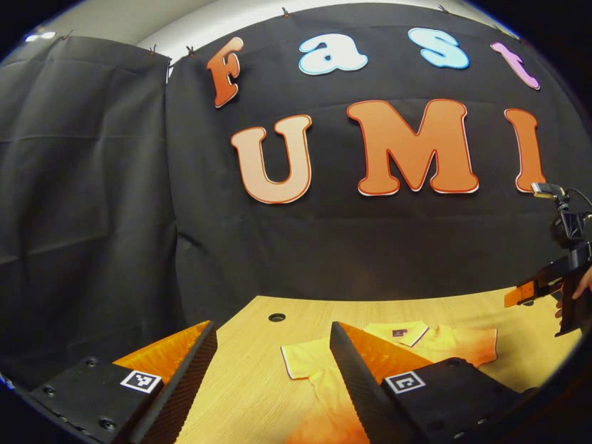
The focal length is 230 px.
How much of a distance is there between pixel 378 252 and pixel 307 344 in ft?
1.301

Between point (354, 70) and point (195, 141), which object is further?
point (195, 141)

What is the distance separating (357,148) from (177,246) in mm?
787

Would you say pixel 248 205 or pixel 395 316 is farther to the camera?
pixel 248 205

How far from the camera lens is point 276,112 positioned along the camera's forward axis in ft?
2.407

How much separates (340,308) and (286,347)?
0.282 m

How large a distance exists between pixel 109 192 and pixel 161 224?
0.850 ft

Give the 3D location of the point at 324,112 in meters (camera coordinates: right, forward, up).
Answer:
(0.102, 0.674, 0.408)

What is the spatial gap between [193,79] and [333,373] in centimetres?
137.3

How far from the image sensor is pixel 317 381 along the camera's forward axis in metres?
0.388

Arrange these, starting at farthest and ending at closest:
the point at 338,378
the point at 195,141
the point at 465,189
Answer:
the point at 195,141 → the point at 465,189 → the point at 338,378

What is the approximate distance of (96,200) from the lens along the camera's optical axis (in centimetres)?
55.4

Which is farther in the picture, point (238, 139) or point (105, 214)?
point (238, 139)

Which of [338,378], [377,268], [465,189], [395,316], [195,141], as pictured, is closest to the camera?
[338,378]

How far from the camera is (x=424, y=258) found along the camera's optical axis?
0.662 m

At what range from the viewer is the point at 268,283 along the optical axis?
0.873 metres

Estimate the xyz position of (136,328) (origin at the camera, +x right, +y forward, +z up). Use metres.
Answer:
(-0.576, 0.598, -0.450)

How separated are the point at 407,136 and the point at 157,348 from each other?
74.6 centimetres

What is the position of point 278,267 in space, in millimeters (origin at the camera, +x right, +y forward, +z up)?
(-63, 845, -196)

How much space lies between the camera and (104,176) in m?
0.584

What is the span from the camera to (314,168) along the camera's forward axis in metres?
0.729

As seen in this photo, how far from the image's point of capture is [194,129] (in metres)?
0.832

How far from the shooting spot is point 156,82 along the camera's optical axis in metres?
0.775
